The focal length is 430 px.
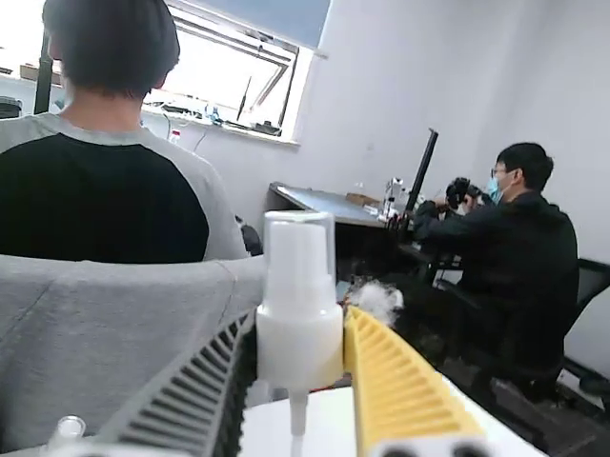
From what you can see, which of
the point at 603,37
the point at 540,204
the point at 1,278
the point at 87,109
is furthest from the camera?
the point at 603,37

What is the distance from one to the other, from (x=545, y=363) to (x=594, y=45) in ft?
6.993

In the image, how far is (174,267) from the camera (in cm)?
49.6

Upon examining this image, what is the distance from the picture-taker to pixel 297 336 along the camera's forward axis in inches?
4.39

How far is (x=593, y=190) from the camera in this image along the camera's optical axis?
2524mm

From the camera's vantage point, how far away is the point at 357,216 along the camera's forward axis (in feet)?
6.906

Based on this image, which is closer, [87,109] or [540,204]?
[87,109]

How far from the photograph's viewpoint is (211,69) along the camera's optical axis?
2.235 meters

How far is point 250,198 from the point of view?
2493 millimetres

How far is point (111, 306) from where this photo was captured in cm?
45.4

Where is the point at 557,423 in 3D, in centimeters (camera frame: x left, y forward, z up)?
(-108.9, 186.7, -84.1)

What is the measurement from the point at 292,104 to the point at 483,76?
1.547 m

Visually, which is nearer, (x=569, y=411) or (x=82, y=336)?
(x=82, y=336)

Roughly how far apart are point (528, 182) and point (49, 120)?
158.0 centimetres

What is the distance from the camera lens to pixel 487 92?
3.188 meters

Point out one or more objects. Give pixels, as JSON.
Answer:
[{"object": "window", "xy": [228, 81]}]

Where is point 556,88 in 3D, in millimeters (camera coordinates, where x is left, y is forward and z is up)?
(-1614, 2787, 915)

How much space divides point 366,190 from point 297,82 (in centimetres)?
87.5
